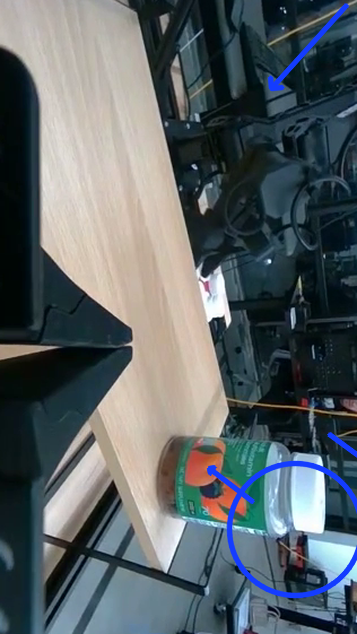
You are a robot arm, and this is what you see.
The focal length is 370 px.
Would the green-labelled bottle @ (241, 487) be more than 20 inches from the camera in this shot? nope
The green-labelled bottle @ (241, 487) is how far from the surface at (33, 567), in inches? ~9.7 inches
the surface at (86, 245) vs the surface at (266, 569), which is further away the surface at (266, 569)
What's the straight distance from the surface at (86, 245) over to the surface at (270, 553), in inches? ~196.3 inches
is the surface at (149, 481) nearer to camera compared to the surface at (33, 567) nope
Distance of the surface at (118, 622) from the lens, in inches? ~69.9 inches
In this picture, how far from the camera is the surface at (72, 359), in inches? ~3.3 inches
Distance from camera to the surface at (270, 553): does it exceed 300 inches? nope
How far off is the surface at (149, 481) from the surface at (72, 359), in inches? ~8.7 inches
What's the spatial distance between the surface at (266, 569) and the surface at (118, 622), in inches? ~110.7 inches
